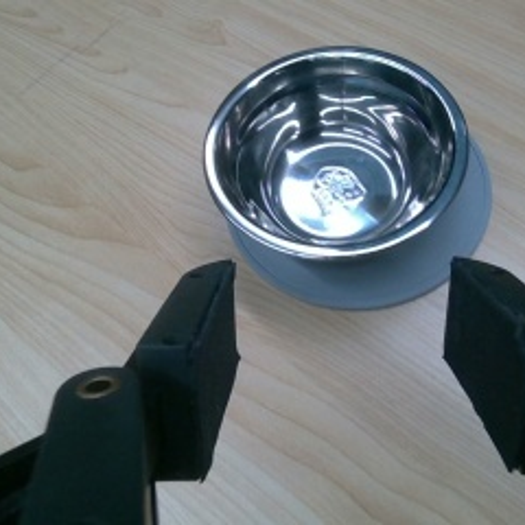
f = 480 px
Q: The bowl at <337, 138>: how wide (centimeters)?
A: It measures about 13.5 cm.
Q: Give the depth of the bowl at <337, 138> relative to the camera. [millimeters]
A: Maybe 300 mm.
